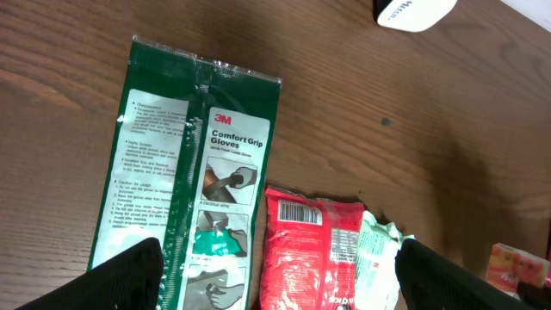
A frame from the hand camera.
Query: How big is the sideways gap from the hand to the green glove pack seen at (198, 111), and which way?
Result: left: 2.8 in
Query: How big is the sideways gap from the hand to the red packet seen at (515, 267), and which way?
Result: right: 10.9 in
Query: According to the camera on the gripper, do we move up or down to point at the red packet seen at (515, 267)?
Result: down
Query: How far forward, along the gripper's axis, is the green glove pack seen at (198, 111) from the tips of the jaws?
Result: 6.9 in
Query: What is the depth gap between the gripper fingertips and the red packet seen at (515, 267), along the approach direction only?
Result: 6.4 in
